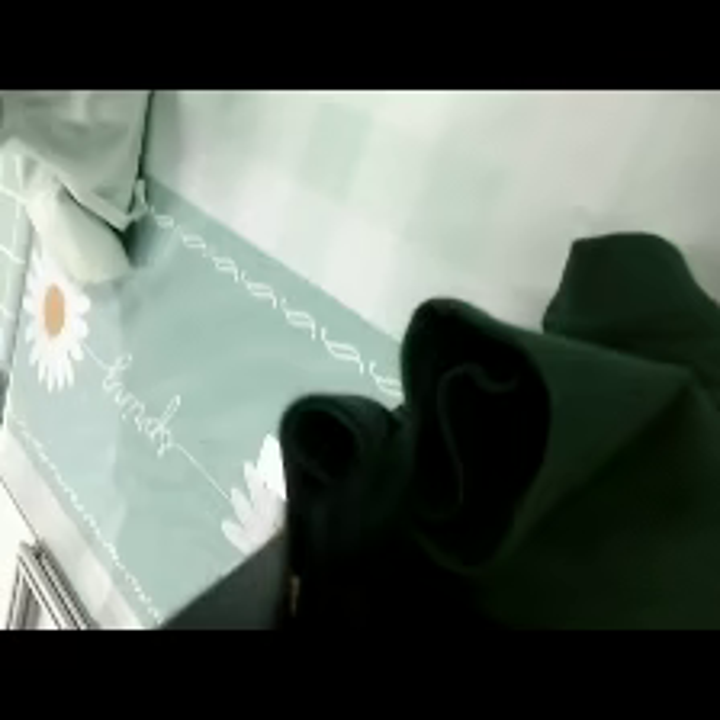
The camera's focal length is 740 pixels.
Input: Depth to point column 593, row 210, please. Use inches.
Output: about 9.7 in
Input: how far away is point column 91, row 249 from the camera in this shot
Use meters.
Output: about 0.475 m
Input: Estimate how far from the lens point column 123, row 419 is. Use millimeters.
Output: about 513 mm
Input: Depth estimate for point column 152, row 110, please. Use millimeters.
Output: about 458 mm
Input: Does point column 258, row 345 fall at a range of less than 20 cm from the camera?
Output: no
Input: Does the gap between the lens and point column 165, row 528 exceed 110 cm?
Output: no
